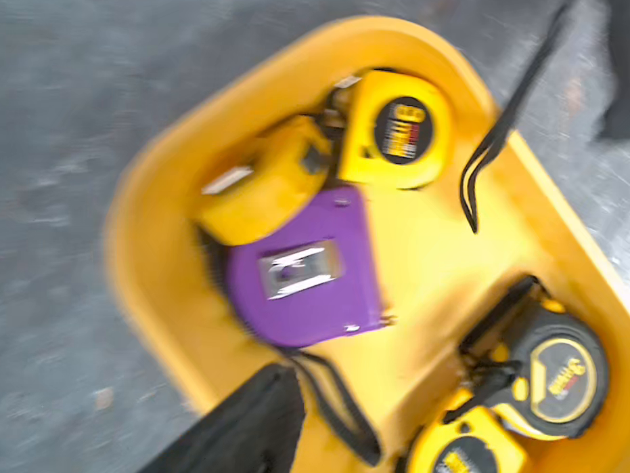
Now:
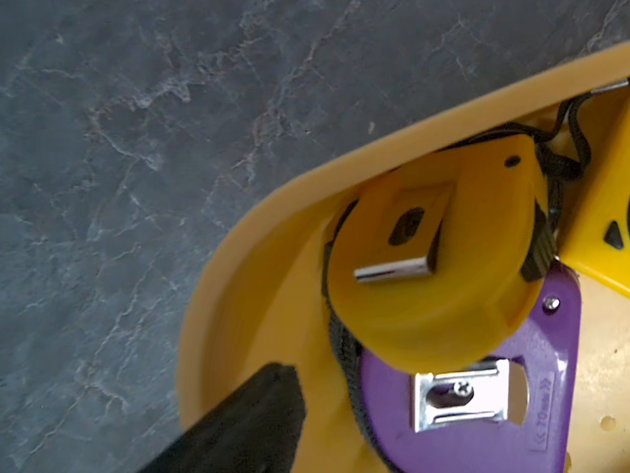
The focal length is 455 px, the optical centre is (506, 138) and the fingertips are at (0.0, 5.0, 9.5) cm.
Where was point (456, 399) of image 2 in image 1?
[296, 274]
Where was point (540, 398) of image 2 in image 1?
[352, 260]
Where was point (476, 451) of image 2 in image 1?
[317, 306]
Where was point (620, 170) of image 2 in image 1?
[362, 117]
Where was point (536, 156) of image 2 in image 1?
[313, 122]
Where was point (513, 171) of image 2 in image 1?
[296, 128]
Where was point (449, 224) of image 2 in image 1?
[261, 152]
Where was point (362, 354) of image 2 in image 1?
[225, 252]
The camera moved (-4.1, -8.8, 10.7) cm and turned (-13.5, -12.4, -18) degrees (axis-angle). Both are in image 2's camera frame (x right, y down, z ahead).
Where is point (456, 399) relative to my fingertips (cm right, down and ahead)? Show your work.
Match in image 1: (296, 274)
Lens distortion: small
With the camera's turn undone = (296, 274) rotated by (13.5, 12.4, 18) degrees = (397, 109)
Shift in y = 109 - 399 = -290 px
Pixels from centre = 109 - 138 = -29 px
Depth = (focal length * move down - pixels from centre * move ahead) / shift = (455 * (-8.8) - (-29) * 10.7) / (-290) = (-4004 - (-310.3)) / (-290) = -3693.7 / (-290) = 12.7 cm
Right of the camera ≈ -1.4 cm
Down from the camera ≈ 6.8 cm
From the fingertips = (right, down, depth) - fingertips = (-1.4, 6.8, 12.7) - (0.0, 5.0, 9.5) = (-1.4, 1.8, 3.2) cm
Between the fingers? no
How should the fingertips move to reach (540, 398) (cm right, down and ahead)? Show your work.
Match in image 1: (352, 260)
Lens distortion: small
With the camera's turn undone = (352, 260) rotated by (13.5, 12.4, 18) degrees = (446, 114)
Shift in y = 114 - 398 = -284 px
Pixels from centre = 114 - 138 = -24 px
Depth = (focal length * move down - pixels from centre * move ahead) / shift = (455 * (-8.8) - (-24) * 10.7) / (-284) = (-4004 - (-256.8)) / (-284) = -3747.2 / (-284) = 13.2 cm
Right of the camera ≈ 1.0 cm
Down from the camera ≈ 7.1 cm
From the fingertips = (right, down, depth) - fingertips = (1.0, 7.1, 13.2) - (0.0, 5.0, 9.5) = (1.0, 2.1, 3.7) cm
Between the fingers? no
